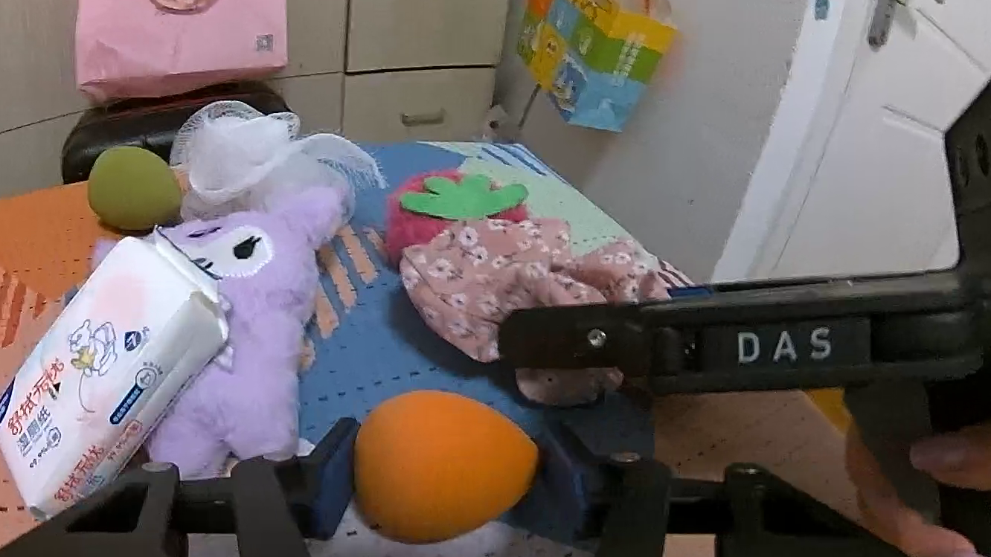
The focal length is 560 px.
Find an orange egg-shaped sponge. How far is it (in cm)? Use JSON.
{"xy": [442, 462], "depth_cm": 11.8}
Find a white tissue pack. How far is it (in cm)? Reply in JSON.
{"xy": [144, 324], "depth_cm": 12.8}
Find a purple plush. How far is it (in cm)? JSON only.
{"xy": [239, 408], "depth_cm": 14.4}
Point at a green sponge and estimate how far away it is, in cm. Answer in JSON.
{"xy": [132, 184], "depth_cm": 22.7}
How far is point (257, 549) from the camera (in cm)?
7.1
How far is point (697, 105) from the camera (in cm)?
68.3
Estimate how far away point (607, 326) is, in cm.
13.4
